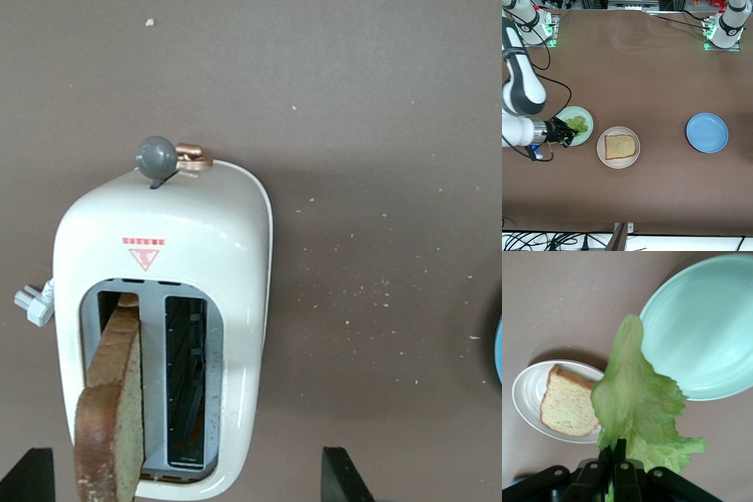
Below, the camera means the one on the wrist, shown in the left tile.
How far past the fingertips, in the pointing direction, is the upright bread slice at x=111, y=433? about 5.6 centimetres
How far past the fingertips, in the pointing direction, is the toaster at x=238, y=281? about 9.7 centimetres
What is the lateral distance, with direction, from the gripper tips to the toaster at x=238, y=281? right 2.1 centimetres
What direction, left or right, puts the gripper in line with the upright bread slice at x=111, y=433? left
